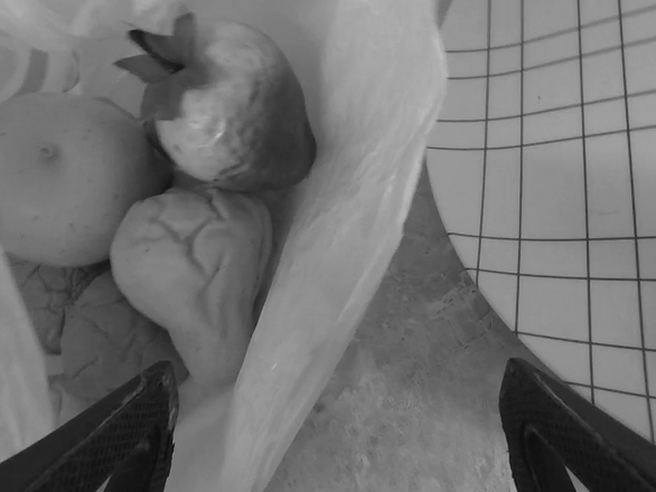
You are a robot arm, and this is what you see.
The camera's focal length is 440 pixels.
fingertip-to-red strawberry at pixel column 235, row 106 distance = 9 cm.
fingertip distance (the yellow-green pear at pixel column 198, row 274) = 9 cm.
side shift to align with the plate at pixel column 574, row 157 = Right by 8 cm.
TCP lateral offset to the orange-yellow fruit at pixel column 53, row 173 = Left by 11 cm.
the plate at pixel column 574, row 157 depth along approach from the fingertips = 7 cm.
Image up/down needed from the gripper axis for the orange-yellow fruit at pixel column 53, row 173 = Up.
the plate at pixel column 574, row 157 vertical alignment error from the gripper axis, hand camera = Up by 3 cm.
